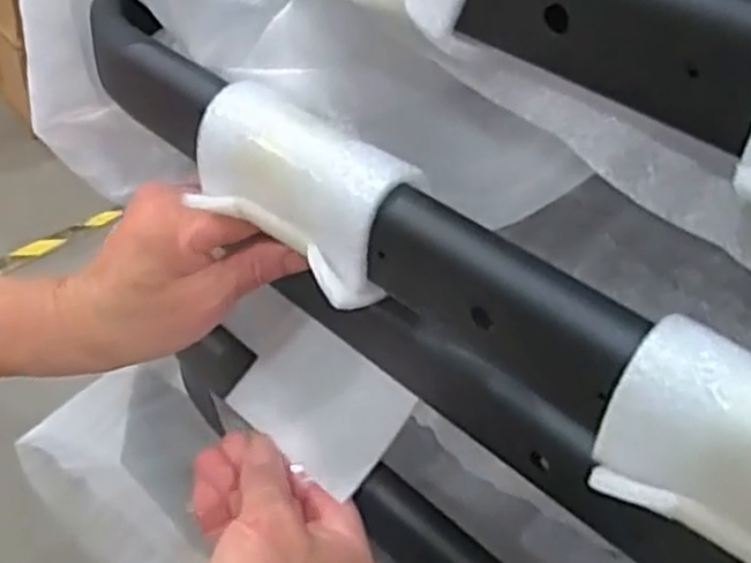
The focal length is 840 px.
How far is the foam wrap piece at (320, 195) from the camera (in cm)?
29.5
